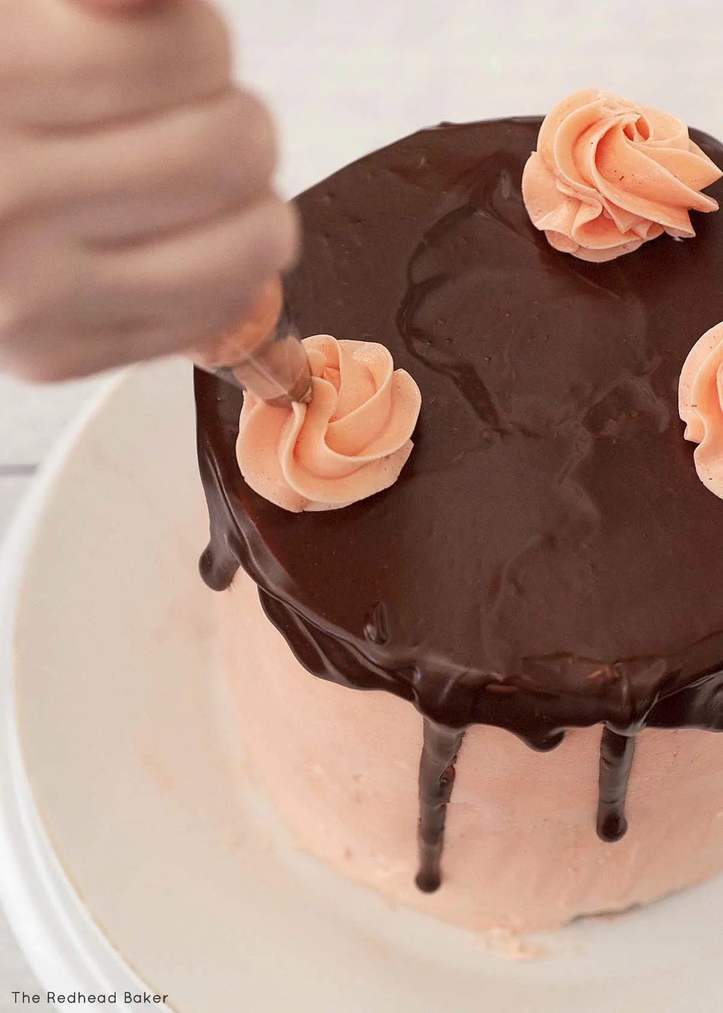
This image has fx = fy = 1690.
Operator: The chocolate drip at (434, 798) to the swirl of frosting at (614, 177), how far?
a: 0.11 m b: 0.17 m
Robot: b
Operator: The spot at pixel (652, 358) to the spot at pixel (115, 231), how far?
a: 0.12 m b: 0.29 m c: 0.19 m d: 0.46 m
Robot: c
Operator: The spot at pixel (126, 758) to the spot at pixel (8, 80), how far?
a: 0.13 m b: 0.38 m c: 0.19 m d: 0.27 m
Robot: d
